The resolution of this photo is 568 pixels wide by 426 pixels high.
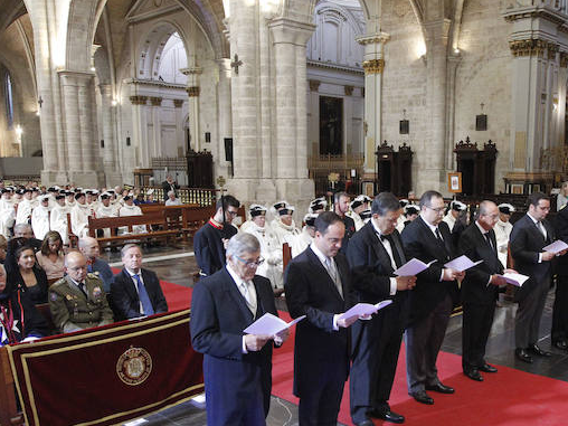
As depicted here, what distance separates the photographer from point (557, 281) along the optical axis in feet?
21.8

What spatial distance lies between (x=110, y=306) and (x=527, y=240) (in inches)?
170

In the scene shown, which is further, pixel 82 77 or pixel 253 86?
pixel 82 77

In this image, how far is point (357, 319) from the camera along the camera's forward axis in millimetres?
4060

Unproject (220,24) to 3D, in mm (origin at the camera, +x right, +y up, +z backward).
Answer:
(-2739, 8532, -27951)

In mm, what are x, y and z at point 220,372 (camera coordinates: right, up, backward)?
(-380, -981, -3584)

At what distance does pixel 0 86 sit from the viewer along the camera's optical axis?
148 ft

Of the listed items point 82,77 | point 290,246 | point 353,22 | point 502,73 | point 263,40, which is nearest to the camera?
point 290,246

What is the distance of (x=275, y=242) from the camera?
10324 millimetres

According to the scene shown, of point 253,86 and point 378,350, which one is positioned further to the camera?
point 253,86

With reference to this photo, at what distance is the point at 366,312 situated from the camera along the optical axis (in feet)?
12.5

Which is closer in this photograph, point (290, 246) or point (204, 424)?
point (204, 424)

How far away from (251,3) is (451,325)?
360 inches

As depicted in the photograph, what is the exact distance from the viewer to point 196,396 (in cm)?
561

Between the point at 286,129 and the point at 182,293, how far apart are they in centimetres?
537

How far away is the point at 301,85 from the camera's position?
1397cm

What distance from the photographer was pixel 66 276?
5.61 m

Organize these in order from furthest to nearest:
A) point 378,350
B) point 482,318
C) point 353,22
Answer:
1. point 353,22
2. point 482,318
3. point 378,350

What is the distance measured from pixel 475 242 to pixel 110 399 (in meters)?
3.57

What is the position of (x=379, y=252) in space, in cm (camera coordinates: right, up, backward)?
(80, -32, -477)

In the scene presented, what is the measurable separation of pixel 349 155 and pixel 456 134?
34.8 feet

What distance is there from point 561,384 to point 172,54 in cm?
3561

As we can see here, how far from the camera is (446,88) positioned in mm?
20226
